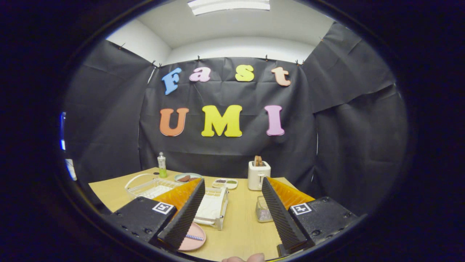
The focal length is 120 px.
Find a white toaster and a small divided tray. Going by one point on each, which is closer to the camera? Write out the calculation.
White toaster: at (258, 174), depth ≈ 59.8 cm
Small divided tray: at (226, 182), depth ≈ 69.9 cm
Depths: 59.8 < 69.9
Answer: white toaster
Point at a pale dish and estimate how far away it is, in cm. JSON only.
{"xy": [188, 177], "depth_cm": 73.0}
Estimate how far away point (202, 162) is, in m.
0.940
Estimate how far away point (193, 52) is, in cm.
110.7
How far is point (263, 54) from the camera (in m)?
1.093
